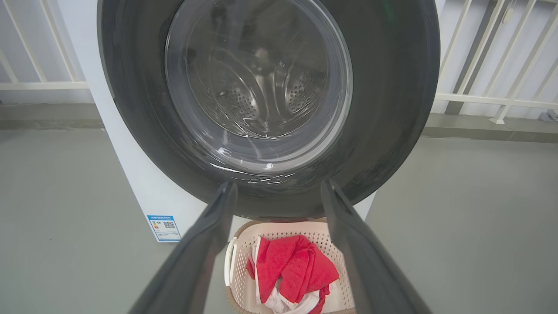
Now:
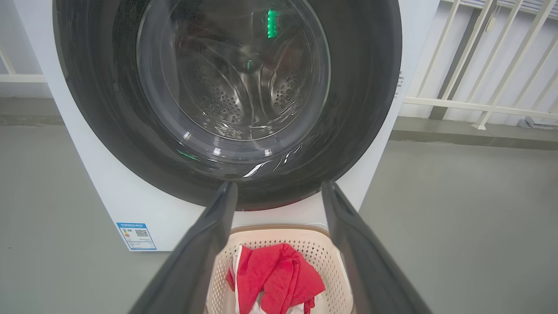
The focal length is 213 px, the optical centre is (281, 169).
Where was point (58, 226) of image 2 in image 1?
[93, 221]
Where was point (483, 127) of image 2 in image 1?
[501, 121]
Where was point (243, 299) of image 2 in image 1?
[263, 285]
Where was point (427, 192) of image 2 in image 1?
[442, 188]
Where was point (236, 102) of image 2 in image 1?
[252, 103]
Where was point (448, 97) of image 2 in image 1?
[464, 92]
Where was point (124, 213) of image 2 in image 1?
[155, 207]
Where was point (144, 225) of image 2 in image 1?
[171, 217]
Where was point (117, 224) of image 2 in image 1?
[148, 216]
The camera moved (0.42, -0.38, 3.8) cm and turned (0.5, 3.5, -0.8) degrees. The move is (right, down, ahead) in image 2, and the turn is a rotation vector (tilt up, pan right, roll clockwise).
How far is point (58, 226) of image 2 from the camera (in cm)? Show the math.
Match in image 1: (93, 221)
Lens distortion: too large to triangulate
Depth by eye: about 65.1 cm
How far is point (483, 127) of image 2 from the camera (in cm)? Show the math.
Match in image 1: (501, 121)
Lens distortion: too large to triangulate
Depth by eye: about 152.1 cm
